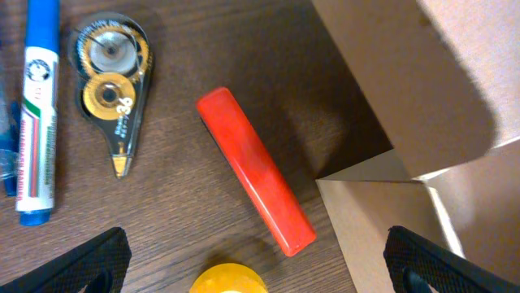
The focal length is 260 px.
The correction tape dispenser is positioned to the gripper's left.
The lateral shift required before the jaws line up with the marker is 5.1 inches left.
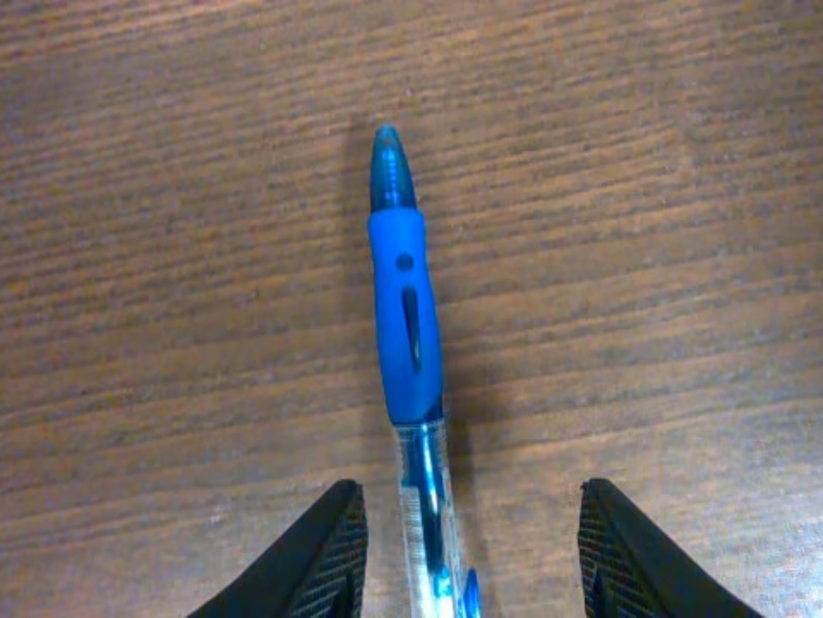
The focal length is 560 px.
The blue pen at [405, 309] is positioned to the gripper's left.
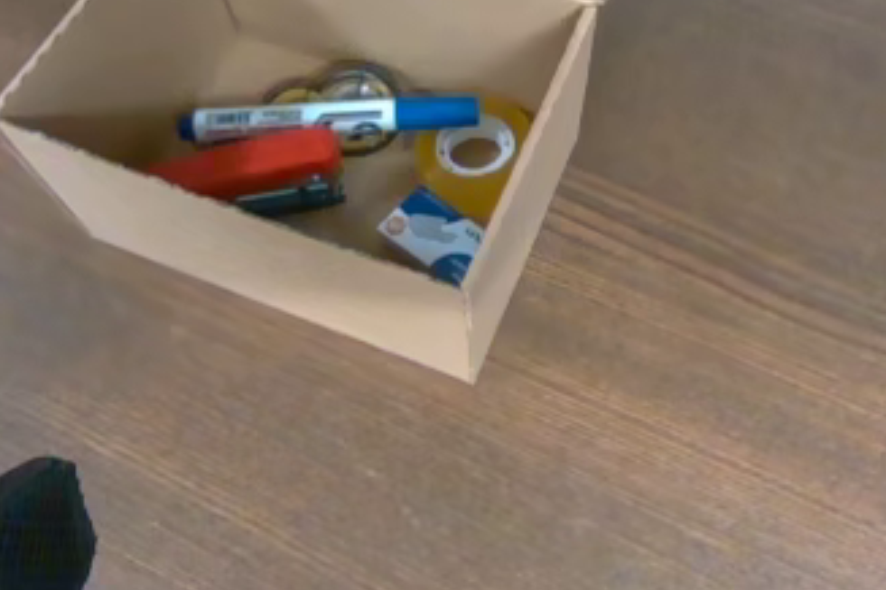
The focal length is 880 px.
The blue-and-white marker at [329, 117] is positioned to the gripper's left.
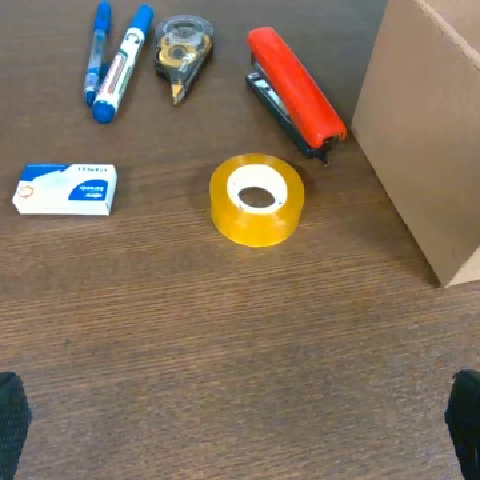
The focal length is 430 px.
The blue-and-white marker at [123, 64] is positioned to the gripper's left.
